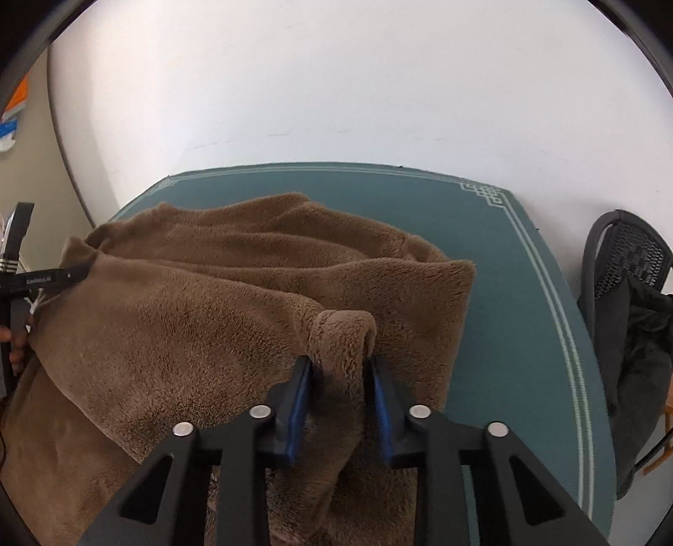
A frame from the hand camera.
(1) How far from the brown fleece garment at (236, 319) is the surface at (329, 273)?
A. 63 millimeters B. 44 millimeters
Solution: A. 63 millimeters
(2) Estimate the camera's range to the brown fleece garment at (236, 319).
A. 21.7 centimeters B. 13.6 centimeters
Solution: B. 13.6 centimeters
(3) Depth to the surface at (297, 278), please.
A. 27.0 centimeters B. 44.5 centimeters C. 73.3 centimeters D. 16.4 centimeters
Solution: D. 16.4 centimeters
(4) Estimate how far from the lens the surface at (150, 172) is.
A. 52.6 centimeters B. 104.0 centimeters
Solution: A. 52.6 centimeters
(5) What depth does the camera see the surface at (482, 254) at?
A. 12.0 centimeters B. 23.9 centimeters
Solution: B. 23.9 centimeters
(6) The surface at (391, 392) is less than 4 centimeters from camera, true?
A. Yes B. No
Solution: B. No
